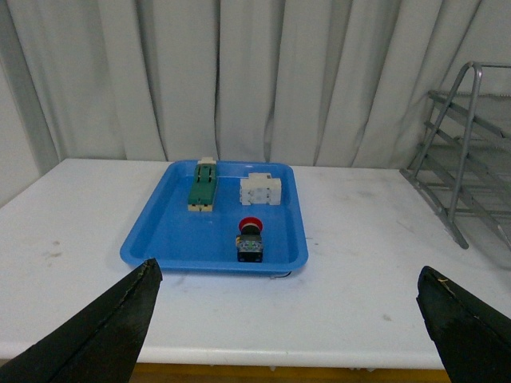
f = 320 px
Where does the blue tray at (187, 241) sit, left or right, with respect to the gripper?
Left.

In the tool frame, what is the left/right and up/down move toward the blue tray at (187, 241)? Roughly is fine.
Left 117 millimetres, down 247 millimetres.

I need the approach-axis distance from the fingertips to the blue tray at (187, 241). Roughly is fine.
326 millimetres.

